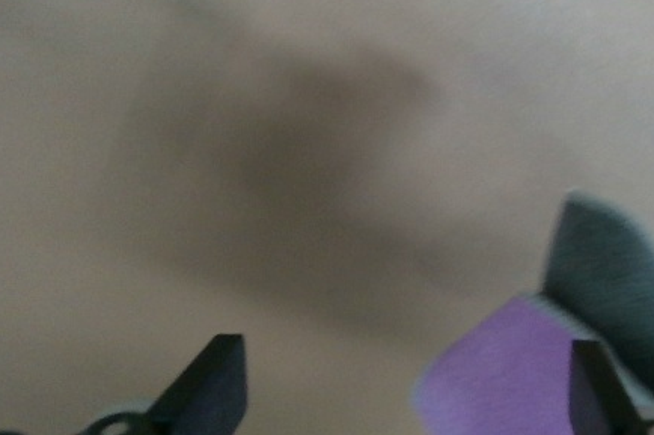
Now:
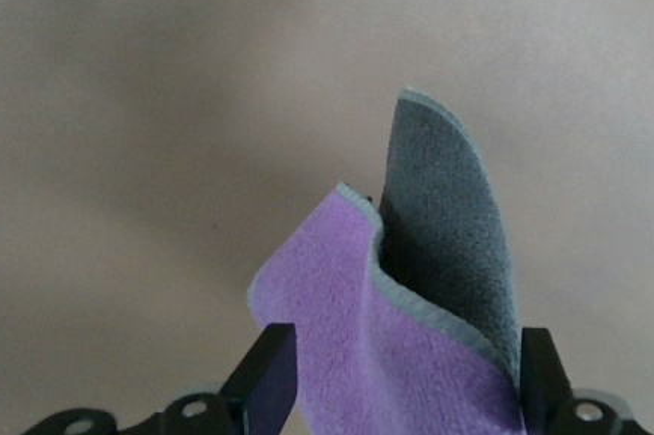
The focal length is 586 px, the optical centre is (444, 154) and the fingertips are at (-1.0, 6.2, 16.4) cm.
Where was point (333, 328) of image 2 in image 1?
out of view
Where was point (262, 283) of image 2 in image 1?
[432, 381]
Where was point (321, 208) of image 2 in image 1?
[508, 312]
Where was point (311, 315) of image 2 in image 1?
[502, 421]
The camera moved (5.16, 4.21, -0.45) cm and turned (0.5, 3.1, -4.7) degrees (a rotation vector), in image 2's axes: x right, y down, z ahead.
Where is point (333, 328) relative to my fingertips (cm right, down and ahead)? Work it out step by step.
In image 1: out of view, so can't triangulate
Depth by eye ≈ 18.4 cm
Right of the camera = (x − centre x) × depth / focal length = (333 − 444) × 18.4 / 586 = -3.5 cm
Down from the camera = (y − centre y) × depth / focal length = (328 − 154) × 18.4 / 586 = 5.5 cm
From the fingertips = (right, down, depth) − fingertips = (-3.5, 5.5, 18.4) − (-1.0, 6.2, 16.4) = (-2.5, -0.7, 2.0) cm
Would closing now pinch that exact spot? no
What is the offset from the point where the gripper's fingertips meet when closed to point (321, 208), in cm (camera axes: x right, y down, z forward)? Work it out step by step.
In image 1: (508, 312)
Lens distortion: small
Without the rotation = (508, 312) rotated by (-0.5, -3.1, 4.7) degrees = (463, 320)
Parallax in x = 463 − 321 = 142 px
Pixels from centre = 463 − 444 = 19 px
Depth = (focal length × move right − pixels from centre × move ahead) / parallax = (586 × 5.16 − 19 × (-0.45)) / 142 = (3023.76 − (-8.55)) / 142 = 3032.31 / 142 = 21.4 cm
Right of the camera = (x − centre x) × depth / focal length = (321 − 444) × 21.4 / 586 = -4.5 cm
Down from the camera = (y − centre y) × depth / focal length = (208 − 154) × 21.4 / 586 = 2.0 cm
From the fingertips = (right, down, depth) − fingertips = (-4.5, 2.0, 21.4) − (-1.0, 6.2, 16.4) = (-3.5, -4.2, 5.0) cm
Would closing now pinch that exact spot? no
